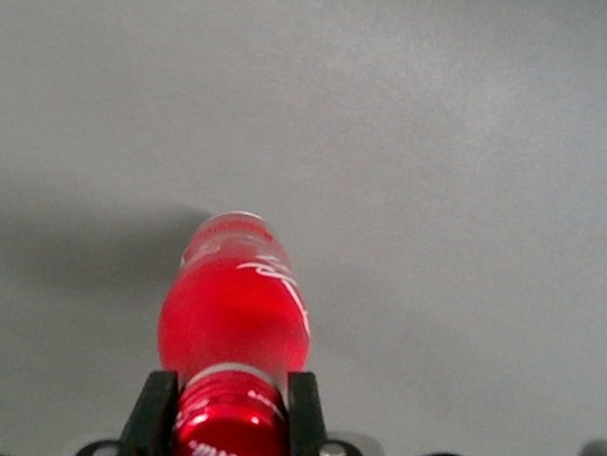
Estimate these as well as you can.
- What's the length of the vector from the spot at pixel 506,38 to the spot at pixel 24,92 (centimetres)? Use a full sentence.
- The distance from the spot at pixel 506,38 to the spot at pixel 24,92 is 28.0 centimetres.
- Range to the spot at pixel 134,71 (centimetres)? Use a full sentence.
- The distance from the camera to the spot at pixel 134,71 is 33.5 centimetres.
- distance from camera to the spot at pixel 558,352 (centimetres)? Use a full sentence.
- Seen from the camera, the spot at pixel 558,352 lies at a depth of 40.3 centimetres.
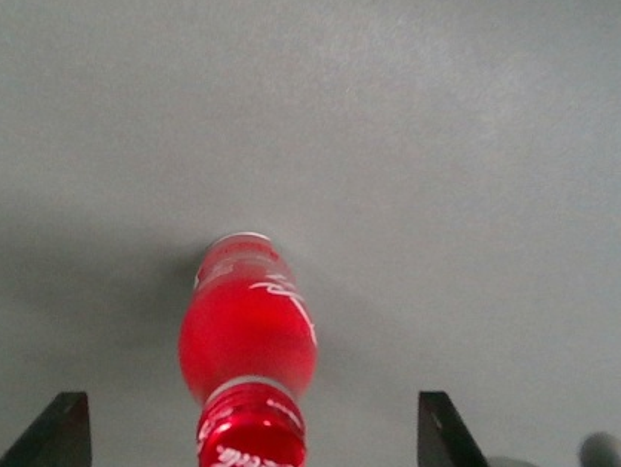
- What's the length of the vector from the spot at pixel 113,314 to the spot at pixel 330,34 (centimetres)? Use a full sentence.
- The distance from the spot at pixel 113,314 to the spot at pixel 330,34 is 17.7 centimetres.
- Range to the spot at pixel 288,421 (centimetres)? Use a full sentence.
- The distance from the camera to the spot at pixel 288,421 is 13.0 centimetres.
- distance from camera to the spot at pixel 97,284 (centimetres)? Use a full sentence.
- Seen from the camera, the spot at pixel 97,284 lies at a depth of 28.3 centimetres.
